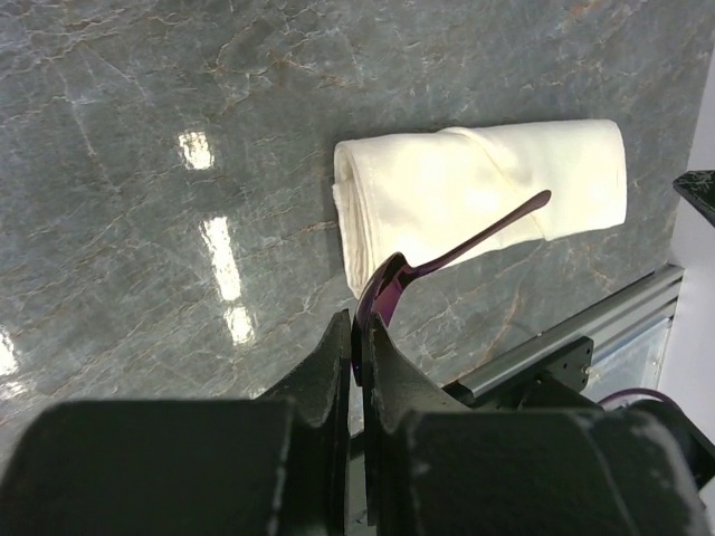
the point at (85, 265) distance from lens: 20cm
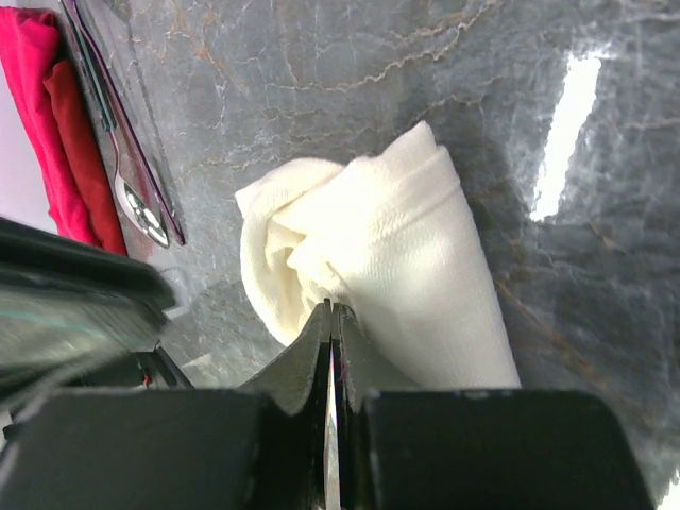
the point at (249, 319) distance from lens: 24cm
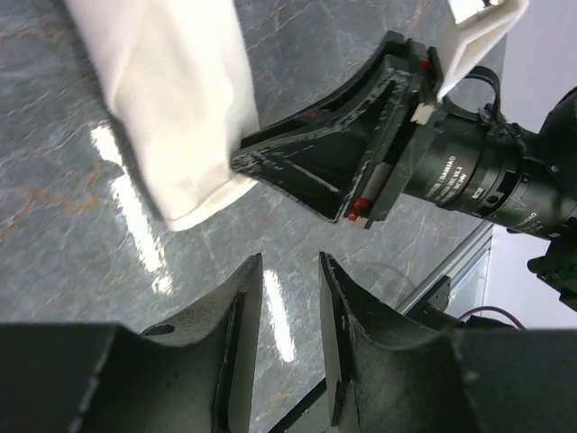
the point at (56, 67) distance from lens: 17cm
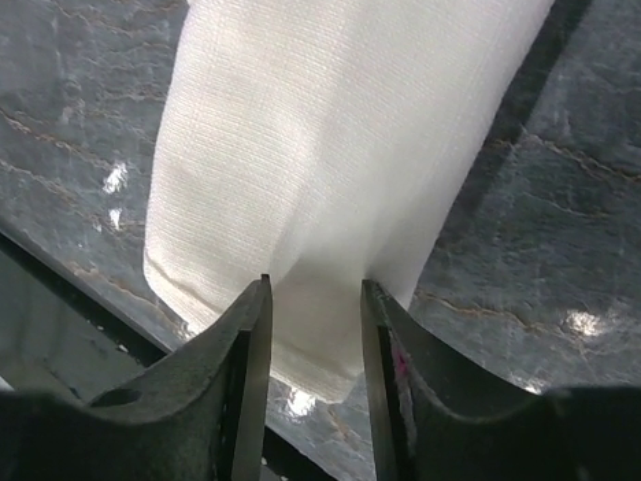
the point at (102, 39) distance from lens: 19cm
